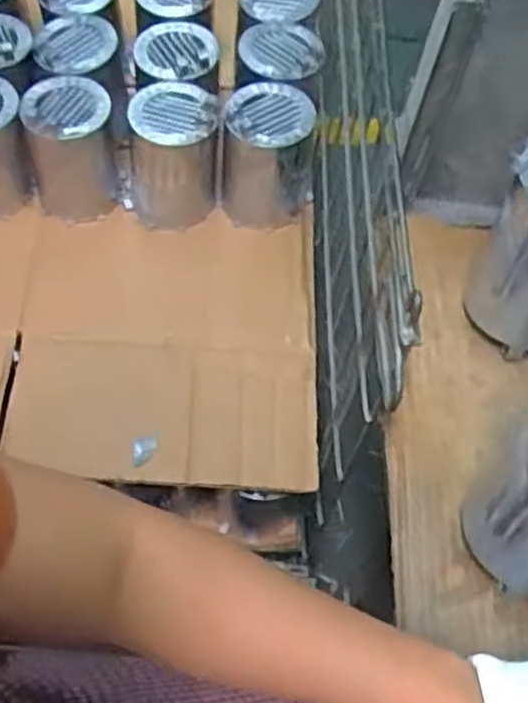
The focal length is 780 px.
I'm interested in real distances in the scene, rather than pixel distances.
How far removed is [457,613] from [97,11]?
706mm

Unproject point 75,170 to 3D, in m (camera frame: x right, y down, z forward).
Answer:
(-0.201, -0.190, 0.835)

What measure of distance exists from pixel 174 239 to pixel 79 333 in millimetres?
152

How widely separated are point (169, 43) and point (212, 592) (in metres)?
0.617

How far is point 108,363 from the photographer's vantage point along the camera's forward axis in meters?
0.748

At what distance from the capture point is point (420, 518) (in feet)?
1.659

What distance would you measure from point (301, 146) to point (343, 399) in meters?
0.265

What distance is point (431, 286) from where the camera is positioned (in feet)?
2.000

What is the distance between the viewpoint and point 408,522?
50.1 centimetres

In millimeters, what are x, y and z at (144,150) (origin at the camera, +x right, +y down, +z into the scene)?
(-115, -189, 758)

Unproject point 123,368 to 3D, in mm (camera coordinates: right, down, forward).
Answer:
(-137, 17, 747)

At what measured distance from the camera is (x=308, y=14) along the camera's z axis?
0.869 m

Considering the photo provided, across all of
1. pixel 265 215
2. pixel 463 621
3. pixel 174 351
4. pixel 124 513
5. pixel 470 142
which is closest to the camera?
pixel 124 513

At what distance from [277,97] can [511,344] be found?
0.359 m

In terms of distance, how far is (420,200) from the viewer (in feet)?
2.246

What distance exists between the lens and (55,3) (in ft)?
2.807

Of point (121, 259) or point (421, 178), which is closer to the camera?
point (421, 178)

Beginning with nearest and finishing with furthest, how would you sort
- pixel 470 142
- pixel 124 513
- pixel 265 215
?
pixel 124 513
pixel 470 142
pixel 265 215

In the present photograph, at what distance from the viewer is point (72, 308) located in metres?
0.759

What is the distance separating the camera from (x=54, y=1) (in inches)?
33.67

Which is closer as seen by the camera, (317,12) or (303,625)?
(303,625)

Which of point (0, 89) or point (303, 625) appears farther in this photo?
point (0, 89)

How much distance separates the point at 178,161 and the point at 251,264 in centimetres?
12.3
